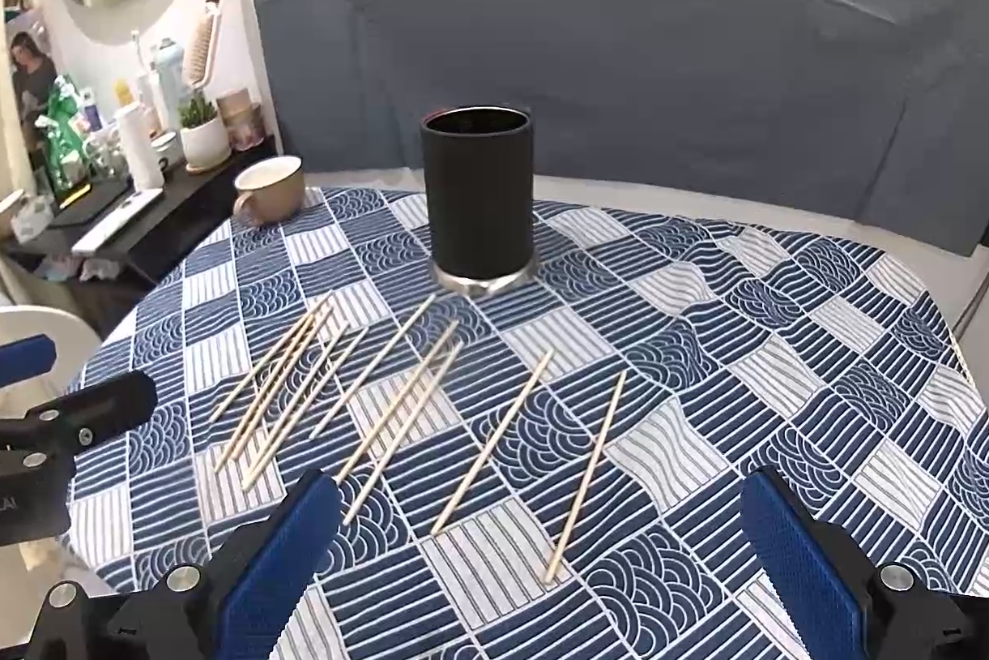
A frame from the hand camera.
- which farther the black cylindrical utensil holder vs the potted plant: The potted plant.
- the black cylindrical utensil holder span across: 9.8 centimeters.
